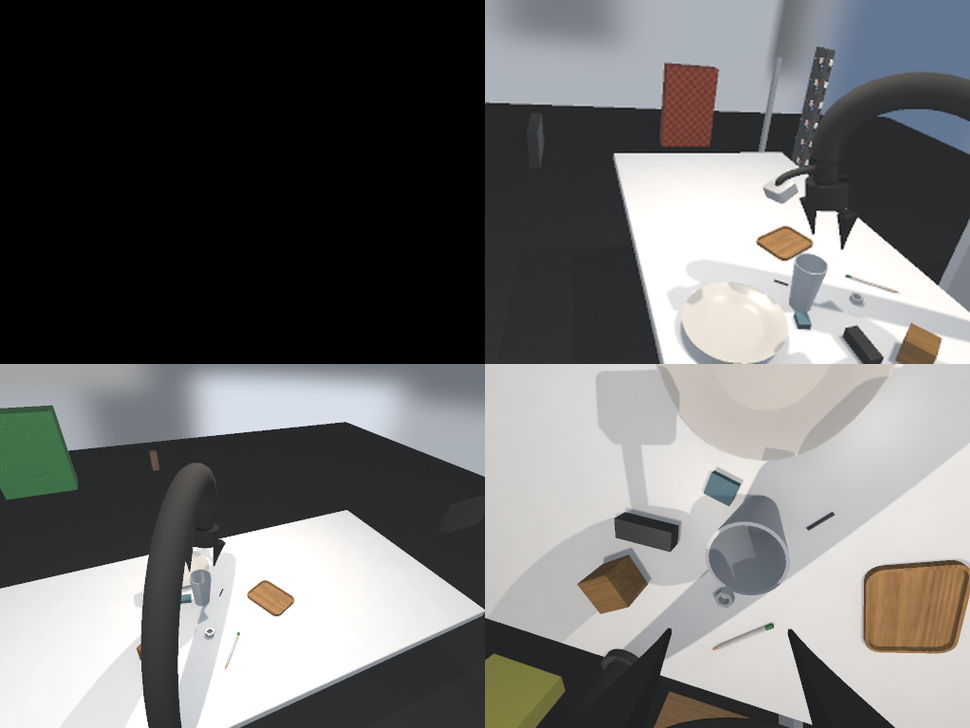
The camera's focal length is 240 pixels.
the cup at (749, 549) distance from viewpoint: 0.26 m
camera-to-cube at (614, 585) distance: 0.32 m
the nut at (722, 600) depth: 0.36 m
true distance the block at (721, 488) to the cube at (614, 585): 0.20 m
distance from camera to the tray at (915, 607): 0.30 m
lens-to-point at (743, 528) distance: 0.29 m
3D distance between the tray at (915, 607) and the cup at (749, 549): 0.23 m
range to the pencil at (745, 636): 0.38 m
